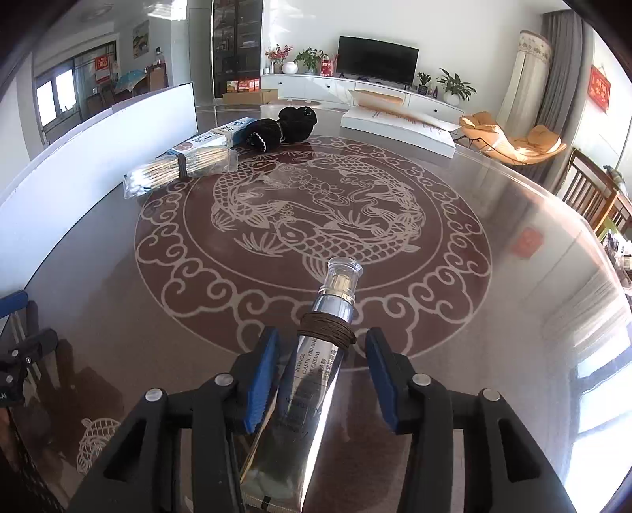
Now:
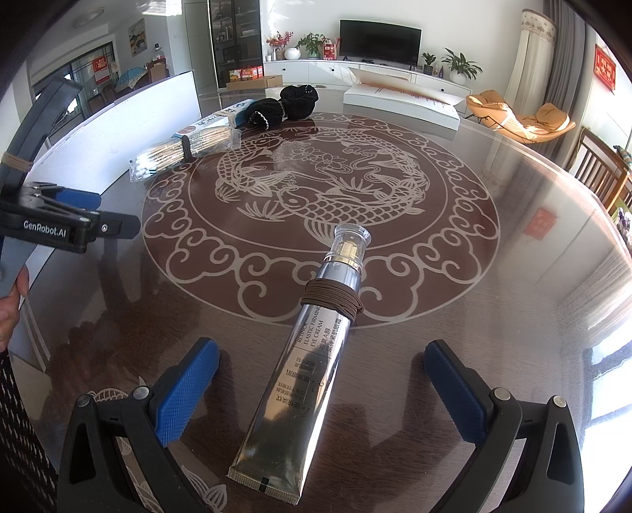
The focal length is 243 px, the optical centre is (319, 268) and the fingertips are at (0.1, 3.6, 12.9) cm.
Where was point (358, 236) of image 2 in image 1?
[350, 269]
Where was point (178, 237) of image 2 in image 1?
[173, 265]
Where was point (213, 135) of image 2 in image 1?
[210, 155]
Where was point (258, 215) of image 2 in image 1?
[256, 248]
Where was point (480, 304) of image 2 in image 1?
[470, 342]
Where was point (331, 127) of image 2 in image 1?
[328, 153]
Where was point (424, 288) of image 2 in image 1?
[418, 329]
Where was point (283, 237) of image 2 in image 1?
[281, 274]
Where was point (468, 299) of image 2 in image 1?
[460, 338]
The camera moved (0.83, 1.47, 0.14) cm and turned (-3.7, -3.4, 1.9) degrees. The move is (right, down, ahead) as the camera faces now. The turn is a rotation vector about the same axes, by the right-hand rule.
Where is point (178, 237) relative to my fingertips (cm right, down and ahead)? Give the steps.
Match in image 1: (173, 265)
Lens distortion: too large to triangulate
Depth ≈ 16.1 cm
Right of the camera ≈ -10.6 cm
Down from the camera ≈ -2.4 cm
From the fingertips = (right, down, depth) - fingertips = (-10.6, -2.4, 16.1) - (0.1, 3.6, 12.9) = (-10.7, -6.0, 3.2) cm
Is that point where the fingertips would close? no
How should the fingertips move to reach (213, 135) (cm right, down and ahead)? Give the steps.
Match in image 1: (210, 155)
Lens distortion: too large to triangulate
Depth ≈ 23.3 cm
Right of the camera ≈ -12.3 cm
Down from the camera ≈ -15.5 cm
From the fingertips = (right, down, depth) - fingertips = (-12.3, -15.5, 23.3) - (0.1, 3.6, 12.9) = (-12.4, -19.1, 10.4) cm
Is that point where the fingertips would close? no
